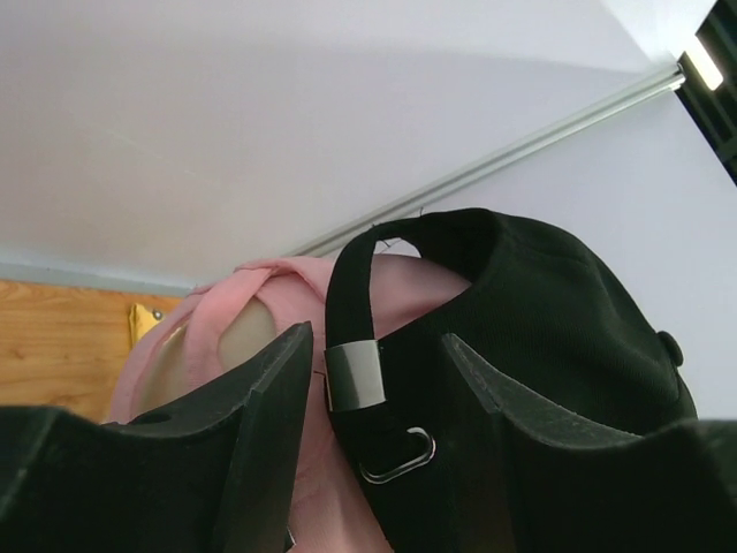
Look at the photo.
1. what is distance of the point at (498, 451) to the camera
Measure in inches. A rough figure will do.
3
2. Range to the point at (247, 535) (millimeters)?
80
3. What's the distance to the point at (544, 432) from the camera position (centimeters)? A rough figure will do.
7
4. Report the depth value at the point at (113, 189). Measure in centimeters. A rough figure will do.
48
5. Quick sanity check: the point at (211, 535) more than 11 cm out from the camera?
No
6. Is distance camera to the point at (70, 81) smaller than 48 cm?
Yes
